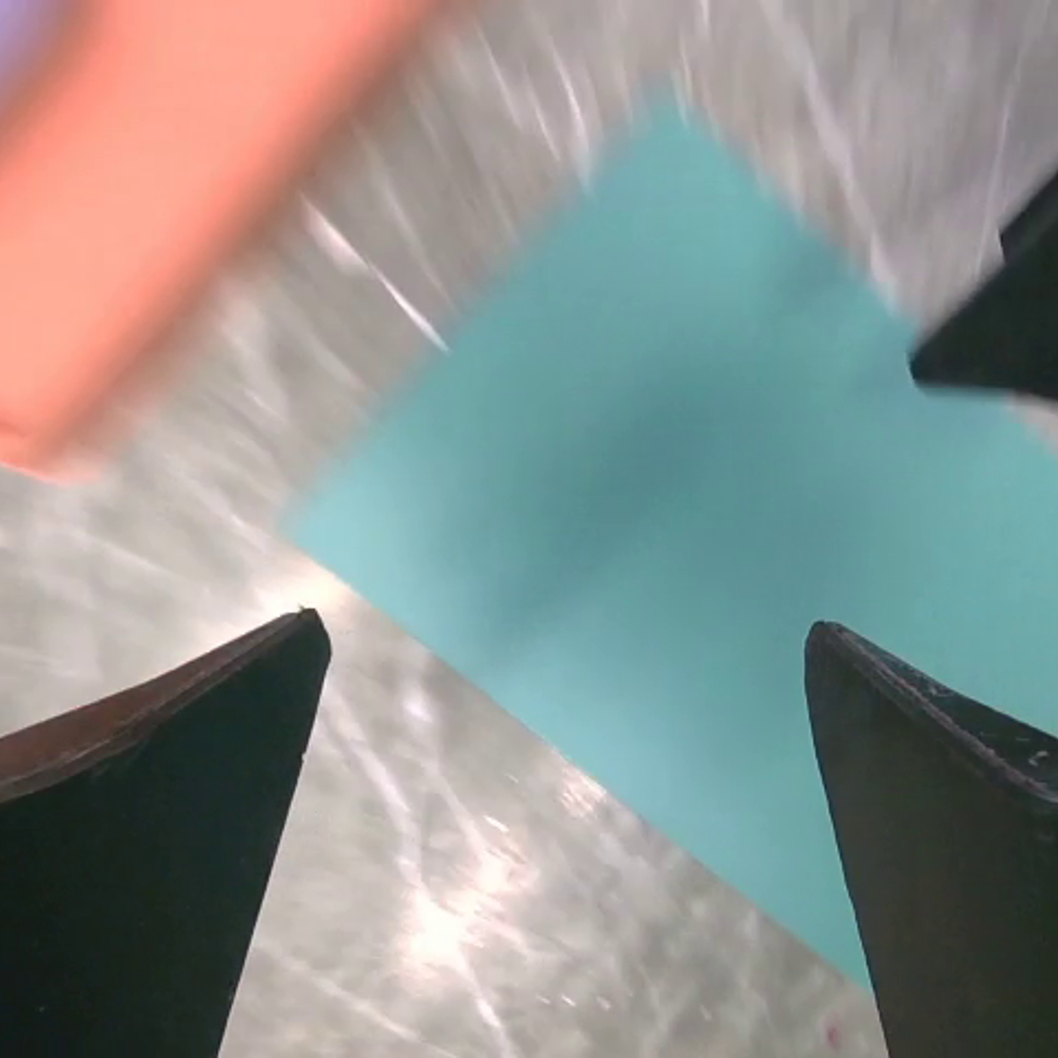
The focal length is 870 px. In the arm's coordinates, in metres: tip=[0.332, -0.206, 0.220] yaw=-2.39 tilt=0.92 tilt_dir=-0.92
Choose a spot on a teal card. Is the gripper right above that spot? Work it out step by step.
Teal card: at (673, 457)
Going straight down, the gripper lands at: (515, 592)
Gap right in the picture ≈ 0.065 m
Gap up in the picture ≈ 0.058 m
Picture right, in the arm's axes = (cos(yaw), sin(yaw)) = (cos(-2.39), sin(-2.39)) = (-0.731, -0.683)
Picture up, in the arm's axes = (-sin(yaw), cos(yaw)) = (0.683, -0.731)
Move = gap right × picture right + gap up × picture up = 0.065 × (-0.731, -0.683) + 0.058 × (0.683, -0.731) = (-0.008, -0.087) m
New position = tip + move = (0.332, -0.206) + (-0.008, -0.087) = (0.324, -0.293) m
Distance to move = √((-0.008)² + (-0.087)²) = 0.087 m
Lined up (within 0.02 m)? 0.087 ≥ 0.02, so no
